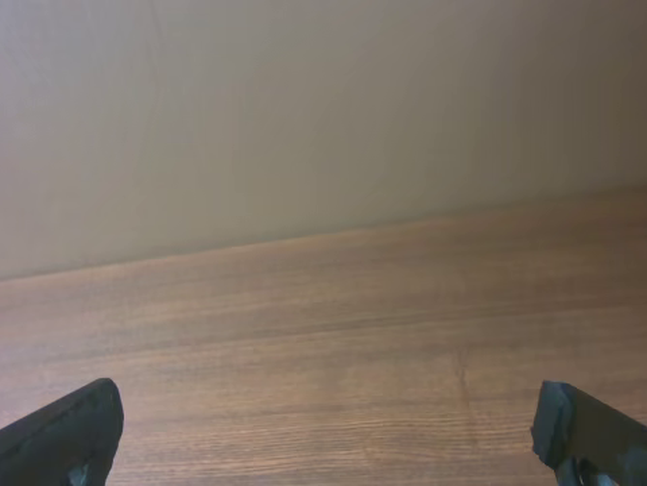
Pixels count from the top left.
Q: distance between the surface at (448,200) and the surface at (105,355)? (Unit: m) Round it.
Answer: 0.47 m
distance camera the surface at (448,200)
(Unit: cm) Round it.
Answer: 62 cm
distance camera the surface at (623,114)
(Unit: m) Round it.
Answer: 0.55 m
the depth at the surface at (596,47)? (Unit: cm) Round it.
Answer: 52 cm
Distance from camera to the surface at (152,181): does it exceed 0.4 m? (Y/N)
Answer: Y
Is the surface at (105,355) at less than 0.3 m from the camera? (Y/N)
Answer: N
